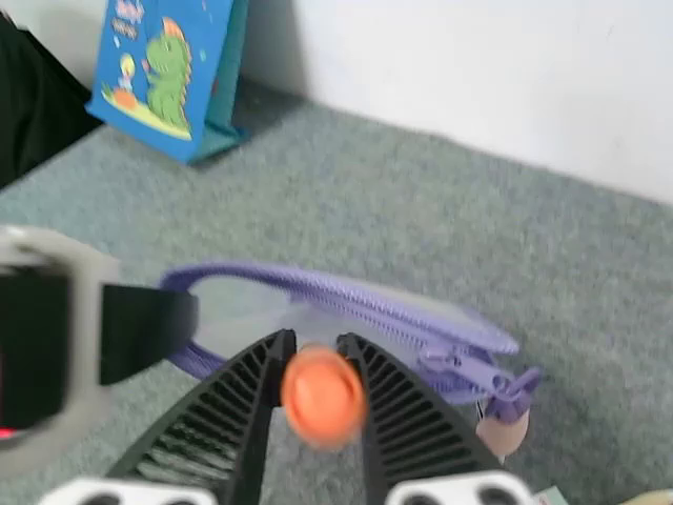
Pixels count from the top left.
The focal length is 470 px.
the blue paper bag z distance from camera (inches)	19.5
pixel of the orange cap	(321, 397)
